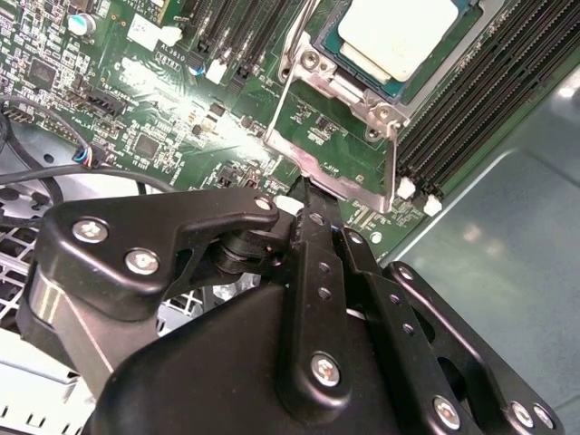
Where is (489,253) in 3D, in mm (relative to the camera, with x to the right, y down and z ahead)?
(113, 21, 200)

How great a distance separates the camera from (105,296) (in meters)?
0.065

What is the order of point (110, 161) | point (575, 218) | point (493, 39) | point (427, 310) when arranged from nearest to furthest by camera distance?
point (427, 310) < point (575, 218) < point (493, 39) < point (110, 161)

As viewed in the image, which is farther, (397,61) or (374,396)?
(397,61)

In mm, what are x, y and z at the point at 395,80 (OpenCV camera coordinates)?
(52, -66, 174)

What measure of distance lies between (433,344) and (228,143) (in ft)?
0.468

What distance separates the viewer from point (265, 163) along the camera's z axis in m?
0.204

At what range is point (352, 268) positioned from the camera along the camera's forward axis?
10.9cm

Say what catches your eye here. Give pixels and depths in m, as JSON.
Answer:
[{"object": "thin locking lever", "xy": [301, 27], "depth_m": 0.165}, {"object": "cpu cover", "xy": [279, 108], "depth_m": 0.184}]

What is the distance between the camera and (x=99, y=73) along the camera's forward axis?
0.581 feet

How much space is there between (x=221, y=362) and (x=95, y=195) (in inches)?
8.05

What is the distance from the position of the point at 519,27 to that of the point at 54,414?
305 millimetres

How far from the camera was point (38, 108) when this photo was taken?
0.184m

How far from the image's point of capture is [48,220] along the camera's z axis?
67mm

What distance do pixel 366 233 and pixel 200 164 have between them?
110mm

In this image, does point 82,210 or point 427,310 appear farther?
point 427,310

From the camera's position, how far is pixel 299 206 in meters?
0.136

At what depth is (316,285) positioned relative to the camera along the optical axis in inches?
3.29
